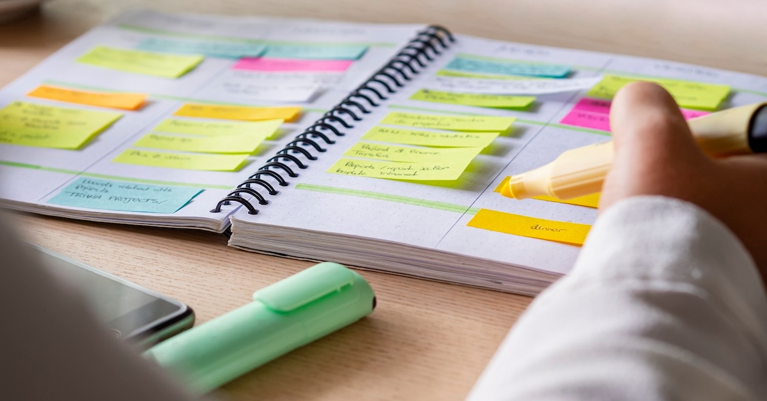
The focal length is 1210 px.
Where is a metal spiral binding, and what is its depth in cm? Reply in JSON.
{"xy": [341, 117], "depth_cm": 62.2}
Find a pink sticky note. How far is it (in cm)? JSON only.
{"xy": [602, 114], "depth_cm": 60.2}
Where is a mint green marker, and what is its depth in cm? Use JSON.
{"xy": [266, 327], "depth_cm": 44.8}
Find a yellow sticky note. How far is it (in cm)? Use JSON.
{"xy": [674, 87], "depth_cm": 63.3}
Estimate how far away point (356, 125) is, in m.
0.610
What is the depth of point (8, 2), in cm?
80.0
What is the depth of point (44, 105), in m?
0.663
